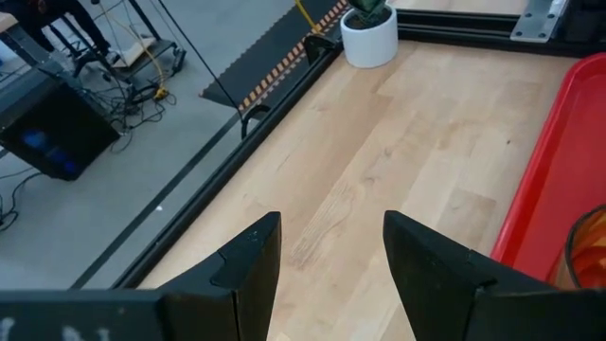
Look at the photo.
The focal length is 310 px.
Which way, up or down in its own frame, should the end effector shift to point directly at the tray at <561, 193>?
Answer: down
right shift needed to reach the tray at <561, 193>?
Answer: yes
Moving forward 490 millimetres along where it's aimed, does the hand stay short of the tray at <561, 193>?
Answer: no
